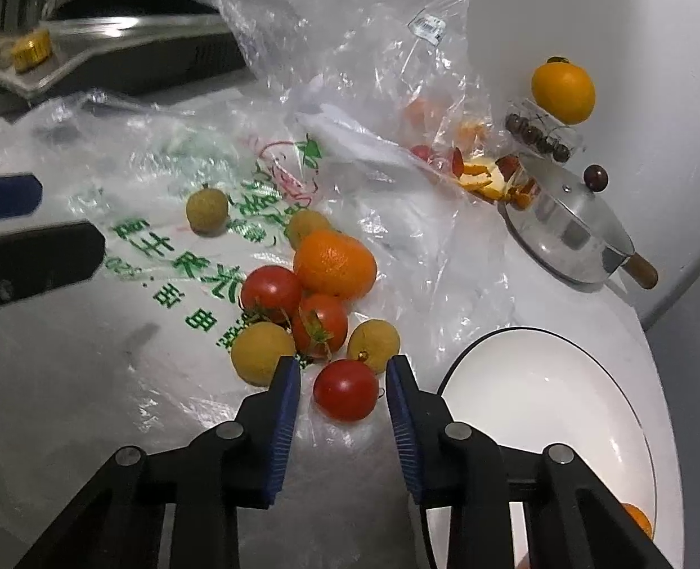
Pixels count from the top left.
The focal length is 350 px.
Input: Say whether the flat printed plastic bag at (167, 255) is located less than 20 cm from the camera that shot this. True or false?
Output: true
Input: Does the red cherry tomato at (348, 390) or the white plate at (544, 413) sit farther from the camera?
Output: the white plate
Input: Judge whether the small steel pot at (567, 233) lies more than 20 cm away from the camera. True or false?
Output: true
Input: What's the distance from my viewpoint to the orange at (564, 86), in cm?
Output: 33.0 cm
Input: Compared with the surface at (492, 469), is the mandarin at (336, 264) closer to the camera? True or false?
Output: false
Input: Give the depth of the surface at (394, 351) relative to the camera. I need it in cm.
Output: 14.8 cm
